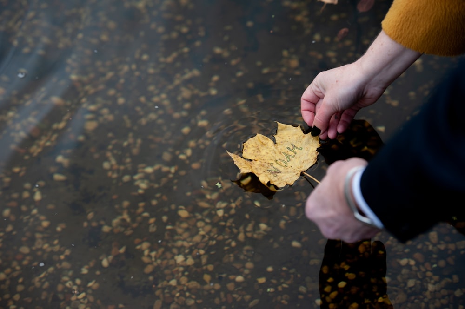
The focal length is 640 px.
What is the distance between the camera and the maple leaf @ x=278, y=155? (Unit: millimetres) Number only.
780
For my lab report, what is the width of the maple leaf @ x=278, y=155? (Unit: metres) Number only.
0.105
